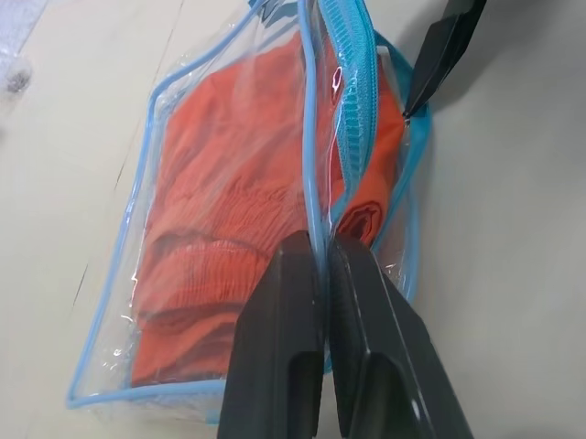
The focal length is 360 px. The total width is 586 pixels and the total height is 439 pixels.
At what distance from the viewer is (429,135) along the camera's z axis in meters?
0.182

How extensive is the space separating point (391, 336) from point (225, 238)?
0.078m

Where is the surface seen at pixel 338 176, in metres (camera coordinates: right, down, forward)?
(0.012, -0.012, 0.096)

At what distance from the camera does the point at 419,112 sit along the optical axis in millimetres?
178

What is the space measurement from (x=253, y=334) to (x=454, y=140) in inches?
6.22

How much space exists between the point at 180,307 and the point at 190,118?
10.5 cm

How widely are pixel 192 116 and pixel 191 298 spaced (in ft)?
0.342

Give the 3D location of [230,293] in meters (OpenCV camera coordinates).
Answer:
(-0.020, 0.024, 0.117)

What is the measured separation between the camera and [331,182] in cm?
9.6

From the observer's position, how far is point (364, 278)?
0.071 meters

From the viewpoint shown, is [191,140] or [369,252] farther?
[191,140]

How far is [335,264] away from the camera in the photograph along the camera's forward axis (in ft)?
0.255

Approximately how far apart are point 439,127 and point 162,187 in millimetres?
148

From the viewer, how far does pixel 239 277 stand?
0.385 ft

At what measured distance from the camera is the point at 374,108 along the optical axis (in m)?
0.098

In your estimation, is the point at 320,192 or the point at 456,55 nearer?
the point at 320,192

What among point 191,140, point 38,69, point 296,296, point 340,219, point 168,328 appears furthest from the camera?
point 38,69

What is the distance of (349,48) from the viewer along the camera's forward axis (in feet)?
0.341

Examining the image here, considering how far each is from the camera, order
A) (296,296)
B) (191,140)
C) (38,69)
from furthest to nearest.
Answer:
(38,69) → (191,140) → (296,296)

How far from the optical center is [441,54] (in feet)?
0.525

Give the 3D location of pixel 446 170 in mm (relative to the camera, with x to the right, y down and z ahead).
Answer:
(74, -25, 174)

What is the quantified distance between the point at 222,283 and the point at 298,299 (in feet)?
0.196

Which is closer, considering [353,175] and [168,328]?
[353,175]
